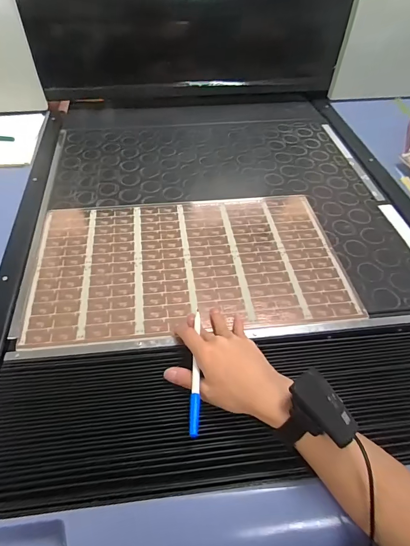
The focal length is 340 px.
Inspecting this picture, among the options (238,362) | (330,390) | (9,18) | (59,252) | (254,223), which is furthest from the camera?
(9,18)

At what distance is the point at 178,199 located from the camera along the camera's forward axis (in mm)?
695

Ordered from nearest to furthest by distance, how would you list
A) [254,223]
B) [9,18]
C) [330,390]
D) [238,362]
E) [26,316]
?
1. [330,390]
2. [238,362]
3. [26,316]
4. [254,223]
5. [9,18]

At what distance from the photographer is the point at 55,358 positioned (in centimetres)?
45.1

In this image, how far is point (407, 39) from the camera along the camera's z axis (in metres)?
0.978

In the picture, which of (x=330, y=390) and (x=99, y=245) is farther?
(x=99, y=245)

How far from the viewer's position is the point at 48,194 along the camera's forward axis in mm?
666

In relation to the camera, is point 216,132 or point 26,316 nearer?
point 26,316

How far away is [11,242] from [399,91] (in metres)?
1.138

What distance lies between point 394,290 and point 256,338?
24.8cm

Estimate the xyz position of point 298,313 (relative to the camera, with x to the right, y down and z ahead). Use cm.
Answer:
(14.1, 6.2, 51.6)

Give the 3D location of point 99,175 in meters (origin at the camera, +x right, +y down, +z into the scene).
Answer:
(-0.230, -0.211, 0.719)

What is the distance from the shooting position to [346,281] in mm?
561

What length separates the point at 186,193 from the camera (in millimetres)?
707

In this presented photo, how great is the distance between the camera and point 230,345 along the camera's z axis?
0.411 m

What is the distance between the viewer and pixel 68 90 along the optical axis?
87.5 cm

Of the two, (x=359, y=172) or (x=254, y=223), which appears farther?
(x=359, y=172)

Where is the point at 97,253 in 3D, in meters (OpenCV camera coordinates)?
(-0.187, -0.033, 0.574)

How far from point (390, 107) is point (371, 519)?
1.010 m

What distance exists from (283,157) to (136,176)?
337 mm

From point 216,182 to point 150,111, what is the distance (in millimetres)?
326

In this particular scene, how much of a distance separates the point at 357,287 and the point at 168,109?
66.5cm

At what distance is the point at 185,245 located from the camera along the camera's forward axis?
60.0 cm
